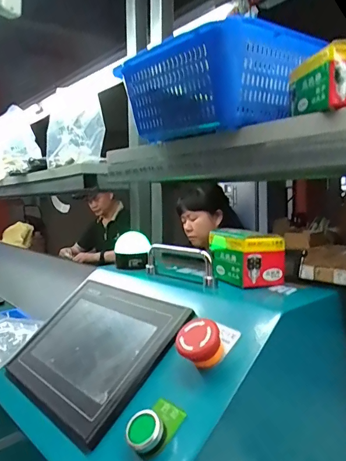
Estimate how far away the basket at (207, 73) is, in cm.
46.5
